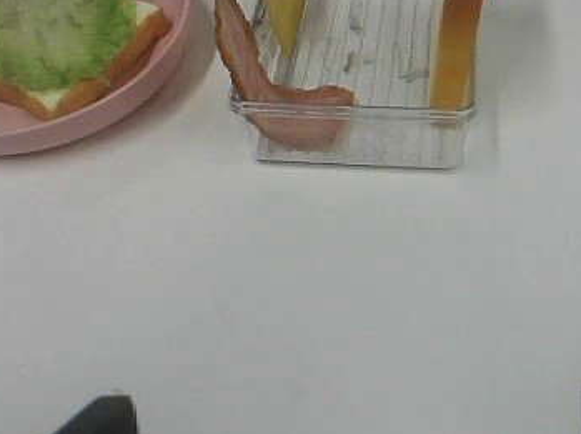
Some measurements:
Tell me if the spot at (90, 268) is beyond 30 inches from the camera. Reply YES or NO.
NO
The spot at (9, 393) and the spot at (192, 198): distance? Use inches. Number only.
5.5
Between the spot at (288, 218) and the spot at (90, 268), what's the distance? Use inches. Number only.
4.2
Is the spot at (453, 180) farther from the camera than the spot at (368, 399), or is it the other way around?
spot at (453, 180)
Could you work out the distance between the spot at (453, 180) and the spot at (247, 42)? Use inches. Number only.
5.4
